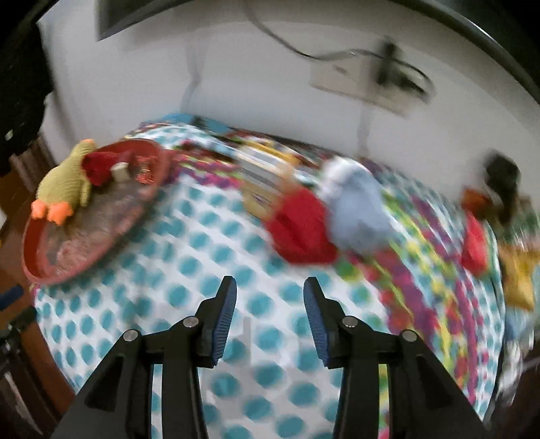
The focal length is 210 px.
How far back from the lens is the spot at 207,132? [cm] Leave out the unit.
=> 35.7
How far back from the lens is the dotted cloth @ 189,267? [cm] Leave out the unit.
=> 21.1
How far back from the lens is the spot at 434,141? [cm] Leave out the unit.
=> 26.3
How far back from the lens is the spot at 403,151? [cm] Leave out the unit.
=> 31.0
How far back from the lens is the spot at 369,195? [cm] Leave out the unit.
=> 16.5
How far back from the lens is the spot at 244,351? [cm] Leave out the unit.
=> 16.1
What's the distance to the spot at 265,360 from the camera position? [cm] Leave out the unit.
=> 15.7
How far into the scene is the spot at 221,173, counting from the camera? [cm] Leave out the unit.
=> 31.1
